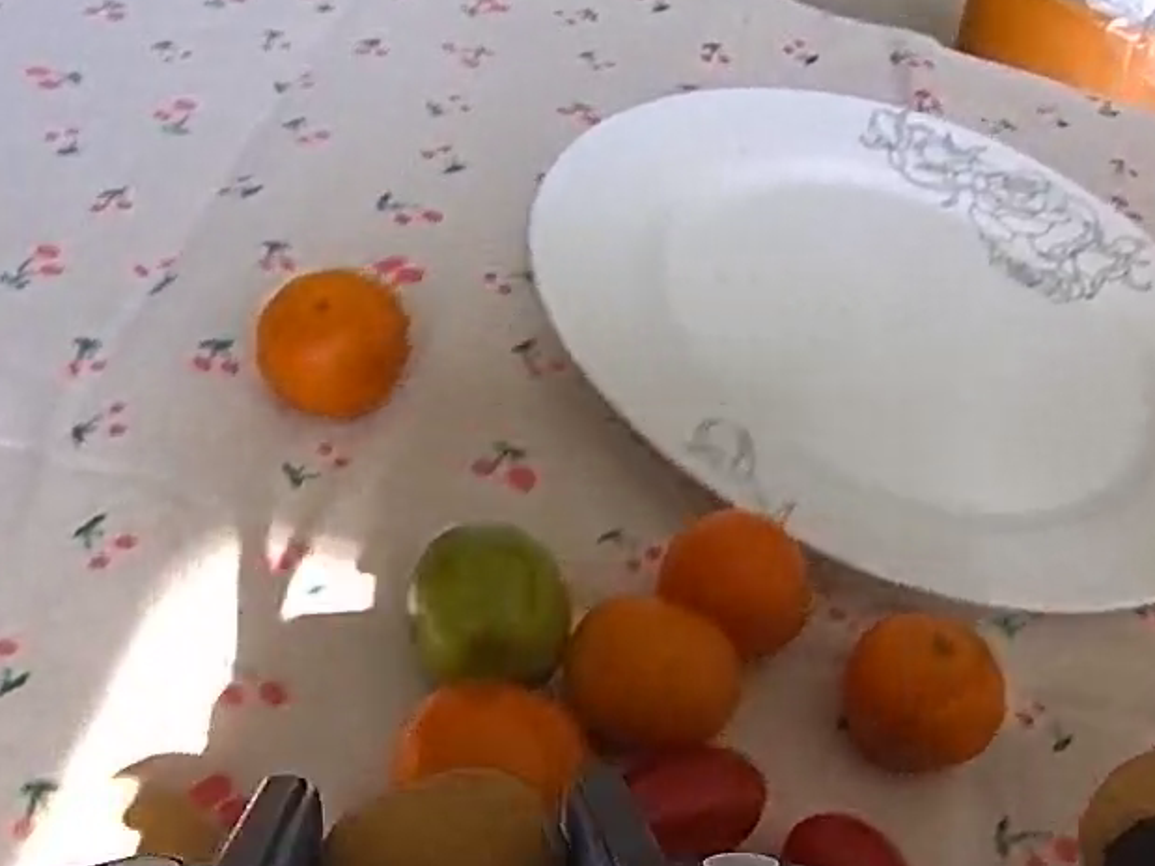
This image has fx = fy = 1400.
**Left or right: which way does the orange seen at (333, 338) travel to reach the plate seen at (861, 314) in this shot?**
Right.

**Is the orange seen at (333, 338) narrow enough for the jaws at an opening of 2 inches?**
Yep.

